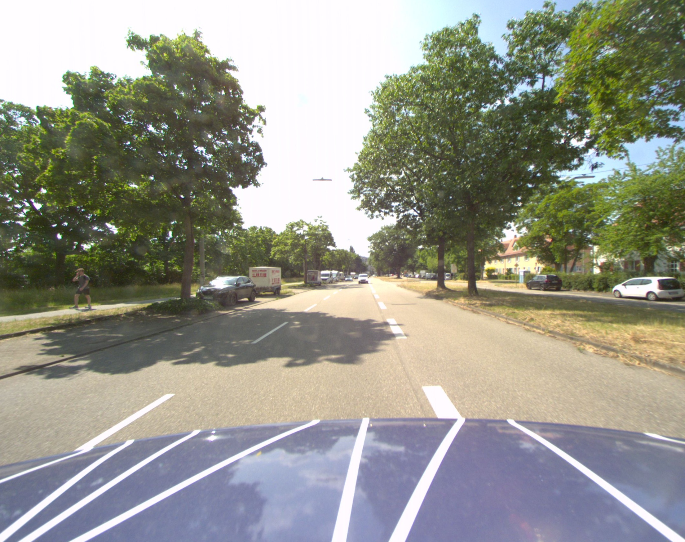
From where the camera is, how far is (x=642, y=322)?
23.4 ft

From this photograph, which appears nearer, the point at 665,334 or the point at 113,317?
the point at 665,334

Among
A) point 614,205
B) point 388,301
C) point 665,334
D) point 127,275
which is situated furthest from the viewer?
point 127,275

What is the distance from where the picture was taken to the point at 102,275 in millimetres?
30053

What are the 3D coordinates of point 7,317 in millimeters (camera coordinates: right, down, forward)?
(-12836, 1805, 12051)

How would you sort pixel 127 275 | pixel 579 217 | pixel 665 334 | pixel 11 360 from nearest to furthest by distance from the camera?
pixel 665 334 → pixel 11 360 → pixel 579 217 → pixel 127 275

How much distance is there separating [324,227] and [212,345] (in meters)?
34.3

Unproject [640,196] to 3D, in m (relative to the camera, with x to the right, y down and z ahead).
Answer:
(21.84, -5.40, 18.89)

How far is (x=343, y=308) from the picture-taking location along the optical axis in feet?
46.7

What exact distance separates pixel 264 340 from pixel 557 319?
870cm

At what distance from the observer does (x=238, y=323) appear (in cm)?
1100

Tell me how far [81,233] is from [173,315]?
17710mm

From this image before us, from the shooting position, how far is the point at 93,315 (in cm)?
1215

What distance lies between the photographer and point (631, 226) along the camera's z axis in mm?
19009

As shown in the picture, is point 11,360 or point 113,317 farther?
point 113,317

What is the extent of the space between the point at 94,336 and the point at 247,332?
4.27 meters

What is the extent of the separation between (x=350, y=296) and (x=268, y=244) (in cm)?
4443

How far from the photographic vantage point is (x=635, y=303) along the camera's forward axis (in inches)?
603

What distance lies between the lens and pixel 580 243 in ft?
87.4

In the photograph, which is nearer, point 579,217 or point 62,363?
point 62,363

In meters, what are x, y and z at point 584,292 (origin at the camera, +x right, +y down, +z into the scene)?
(22.44, 1.99, 24.20)

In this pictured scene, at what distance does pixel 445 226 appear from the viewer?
1351cm

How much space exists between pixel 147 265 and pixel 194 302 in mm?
26518
